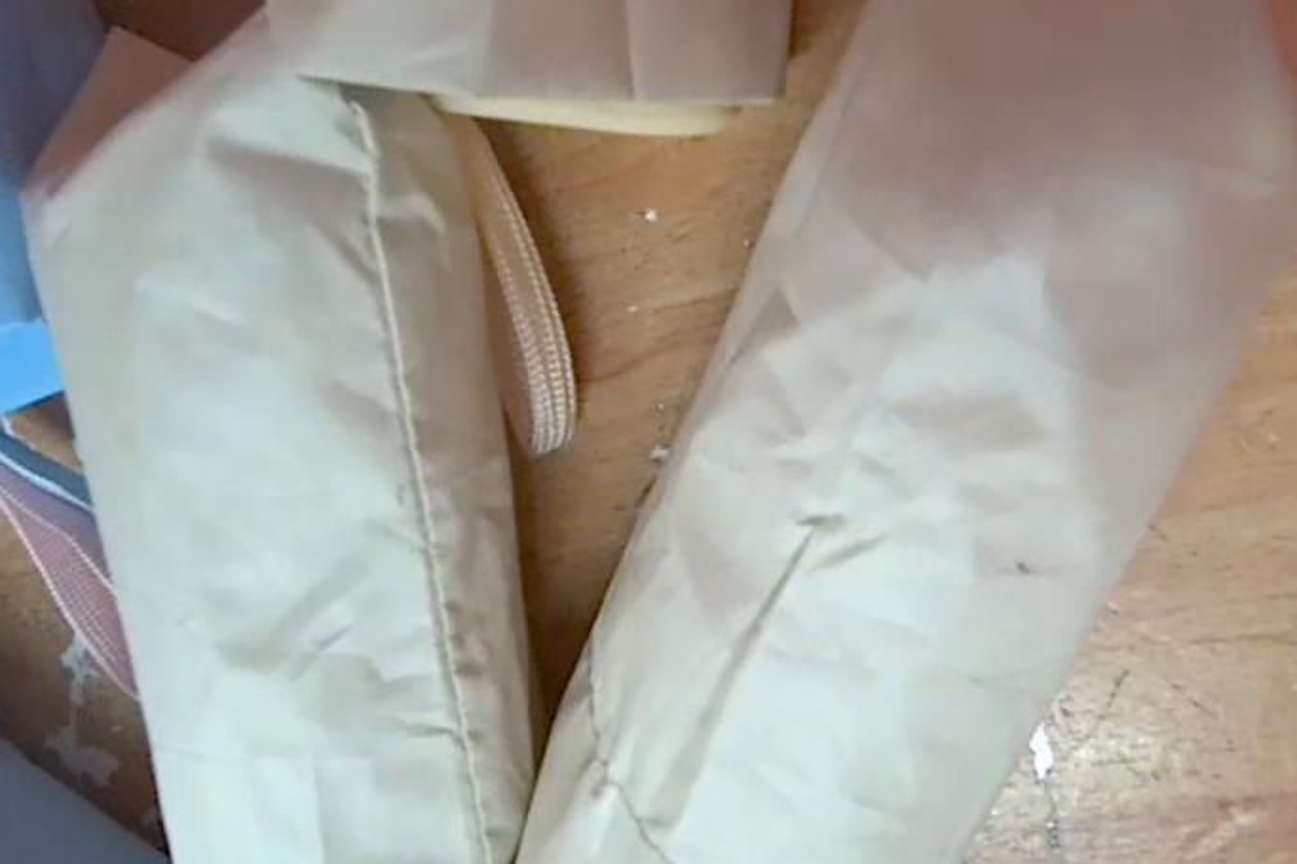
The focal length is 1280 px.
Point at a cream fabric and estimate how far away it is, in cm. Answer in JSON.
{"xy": [1060, 169], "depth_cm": 12.9}
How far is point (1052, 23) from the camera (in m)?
0.128
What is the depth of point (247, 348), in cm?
16.8
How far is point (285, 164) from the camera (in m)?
0.163
